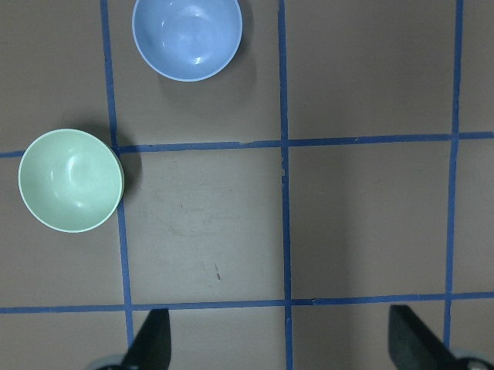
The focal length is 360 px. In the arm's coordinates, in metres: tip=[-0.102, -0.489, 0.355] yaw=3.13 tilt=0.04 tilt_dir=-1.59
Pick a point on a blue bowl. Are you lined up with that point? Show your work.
Blue bowl: pixel (187, 38)
Spot straight below the gripper: (259, 206)
Offset right in the picture ≈ -0.092 m
Offset up in the picture ≈ 0.235 m
Picture right, in the arm's axes = (cos(yaw), sin(yaw)) = (cos(3.13), sin(3.13)) = (-1.000, 0.012)
Picture up, in the arm's axes = (-sin(yaw), cos(yaw)) = (-0.012, -1.000)
Move = offset right · picture right + offset up · picture up = -0.092 · (-1.000, 0.012) + 0.235 · (-0.012, -1.000) = (0.089, -0.236) m
Goal = tip + move = (-0.102, -0.489) + (0.089, -0.236) = (-0.013, -0.725) m
Distance to move = √(0.089² + (-0.236)²) = 0.252 m
Lined up (within 0.02 m)? 0.252 ≥ 0.02, so no
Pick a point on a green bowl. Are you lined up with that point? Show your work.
Green bowl: pixel (71, 173)
Spot straight below the gripper: (259, 206)
Offset right in the picture ≈ -0.268 m
Offset up in the picture ≈ 0.055 m
Picture right, in the arm's axes = (cos(yaw), sin(yaw)) = (cos(3.13), sin(3.13)) = (-1.000, 0.012)
Picture up, in the arm's axes = (-sin(yaw), cos(yaw)) = (-0.012, -1.000)
Move = offset right · picture right + offset up · picture up = -0.268 · (-1.000, 0.012) + 0.055 · (-0.012, -1.000) = (0.267, -0.058) m
Goal = tip + move = (-0.102, -0.489) + (0.267, -0.058) = (0.165, -0.547) m
Distance to move = √(0.267² + (-0.058)²) = 0.273 m
Lined up (within 0.02 m)? 0.273 ≥ 0.02, so no
